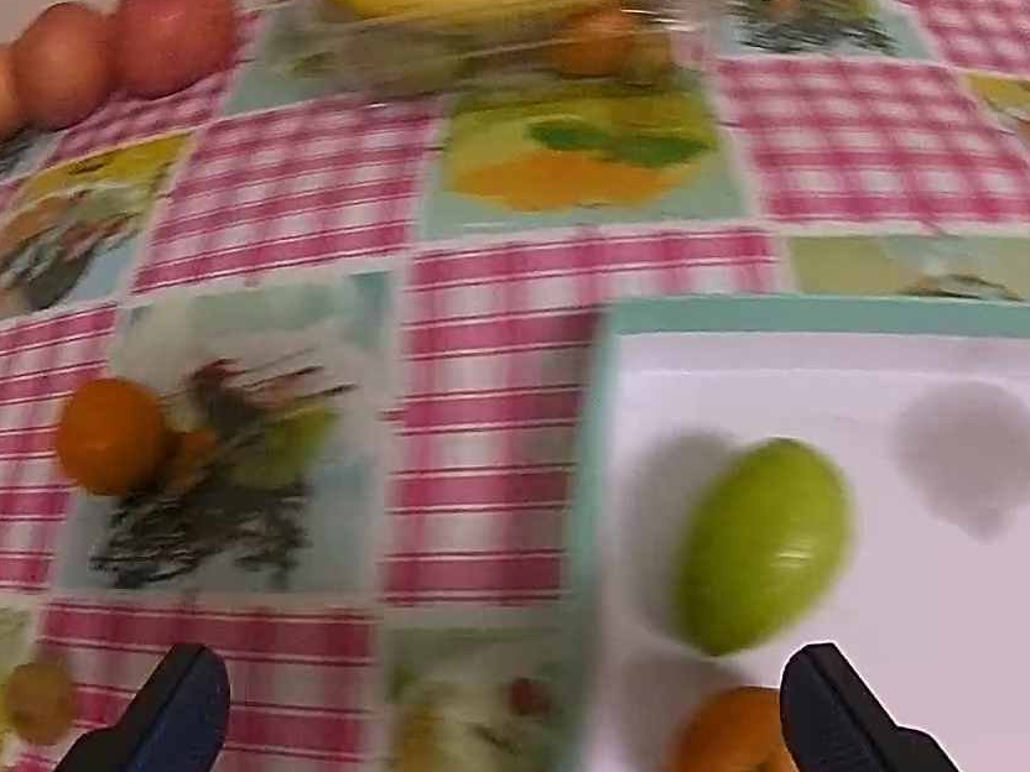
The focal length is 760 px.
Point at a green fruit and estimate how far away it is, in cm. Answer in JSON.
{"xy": [766, 536], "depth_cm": 15.7}
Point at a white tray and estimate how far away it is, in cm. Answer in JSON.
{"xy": [1021, 625], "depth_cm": 16.4}
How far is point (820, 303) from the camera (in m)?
0.193
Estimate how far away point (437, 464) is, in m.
0.222
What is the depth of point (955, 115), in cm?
26.0
